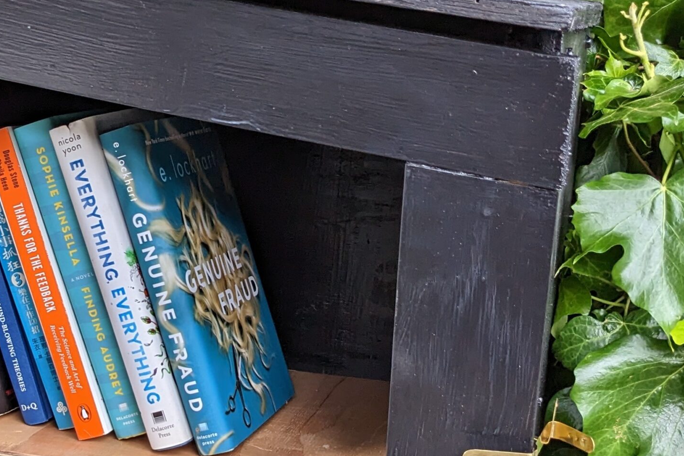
- From end to end, how long is the hardcover book at (x=120, y=279)? Report lengths in centimeters. Digits only.
= 21.5
- At what distance from the camera does the hardcover book at (x=120, y=279) appear? Report lengths in centimeters. Digits only.
= 101.5
